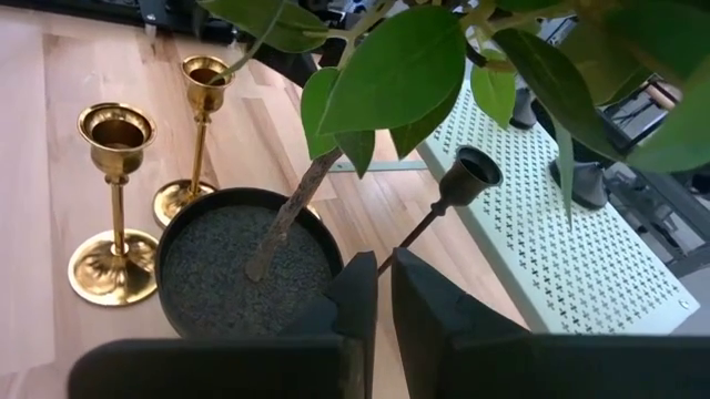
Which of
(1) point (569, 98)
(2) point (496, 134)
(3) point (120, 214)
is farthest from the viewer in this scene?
(2) point (496, 134)

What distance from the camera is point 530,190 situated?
1.114 ft

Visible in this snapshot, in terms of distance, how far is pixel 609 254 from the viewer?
12.98 inches

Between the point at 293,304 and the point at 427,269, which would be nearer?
the point at 427,269

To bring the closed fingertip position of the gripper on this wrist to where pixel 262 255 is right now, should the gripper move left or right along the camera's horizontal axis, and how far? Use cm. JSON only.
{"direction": "left", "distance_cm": 6.6}

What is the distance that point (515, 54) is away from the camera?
7.0 cm

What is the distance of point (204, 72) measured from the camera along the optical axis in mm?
239

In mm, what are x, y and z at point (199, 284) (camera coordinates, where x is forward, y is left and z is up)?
(224, 95, -52)

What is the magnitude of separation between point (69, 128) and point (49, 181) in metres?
0.068

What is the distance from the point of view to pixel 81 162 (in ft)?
1.075

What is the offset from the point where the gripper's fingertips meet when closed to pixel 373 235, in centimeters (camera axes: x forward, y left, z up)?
(31.9, -1.5, -2.2)

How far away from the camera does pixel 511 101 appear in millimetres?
155

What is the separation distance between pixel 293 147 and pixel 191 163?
5.06 inches

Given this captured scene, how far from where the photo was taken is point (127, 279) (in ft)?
0.914

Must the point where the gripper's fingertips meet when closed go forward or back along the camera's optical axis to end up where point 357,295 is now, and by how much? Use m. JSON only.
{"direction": "back", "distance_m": 0.037}

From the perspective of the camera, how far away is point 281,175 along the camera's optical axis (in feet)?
1.390

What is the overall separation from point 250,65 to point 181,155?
0.216m

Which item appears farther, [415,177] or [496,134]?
[415,177]

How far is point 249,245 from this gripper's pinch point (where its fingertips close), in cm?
16.9

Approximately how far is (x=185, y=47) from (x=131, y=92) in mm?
127

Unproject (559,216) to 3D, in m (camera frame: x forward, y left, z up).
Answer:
(0.334, -0.195, -0.014)

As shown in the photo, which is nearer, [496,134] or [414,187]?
[496,134]

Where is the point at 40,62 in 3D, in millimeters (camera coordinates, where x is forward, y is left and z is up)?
(375, 328, 146)

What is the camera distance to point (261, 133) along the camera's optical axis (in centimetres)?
45.3

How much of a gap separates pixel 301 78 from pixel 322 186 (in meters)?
0.163

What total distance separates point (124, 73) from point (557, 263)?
0.491 metres

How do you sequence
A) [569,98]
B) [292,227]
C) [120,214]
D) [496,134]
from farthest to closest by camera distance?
[496,134] → [292,227] → [120,214] → [569,98]
